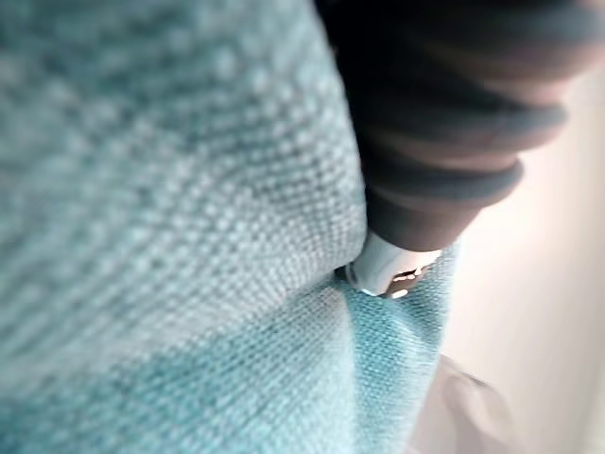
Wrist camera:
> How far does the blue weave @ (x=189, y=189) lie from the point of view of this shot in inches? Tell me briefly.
Estimated at 1.9in.
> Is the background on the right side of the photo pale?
Yes, it is pale.
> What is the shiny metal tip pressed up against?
The shiny metal tip is pressed against the woven fabric.
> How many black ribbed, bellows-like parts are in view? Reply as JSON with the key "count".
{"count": 1}
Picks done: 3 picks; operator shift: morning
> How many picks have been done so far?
So far, 3 picks have been done.
